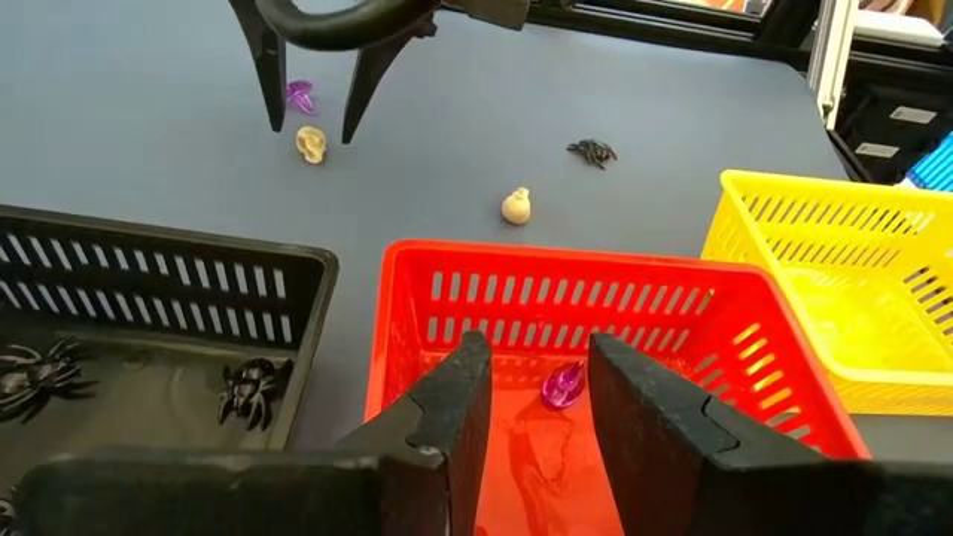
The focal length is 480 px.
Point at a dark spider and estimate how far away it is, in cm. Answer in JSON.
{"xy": [256, 381], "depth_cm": 18.7}
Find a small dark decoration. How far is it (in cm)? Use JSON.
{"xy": [590, 149], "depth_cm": 32.6}
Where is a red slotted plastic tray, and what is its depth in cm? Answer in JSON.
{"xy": [700, 311], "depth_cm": 20.5}
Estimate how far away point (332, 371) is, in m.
0.20
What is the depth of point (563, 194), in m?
0.30
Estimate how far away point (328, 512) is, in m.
0.04
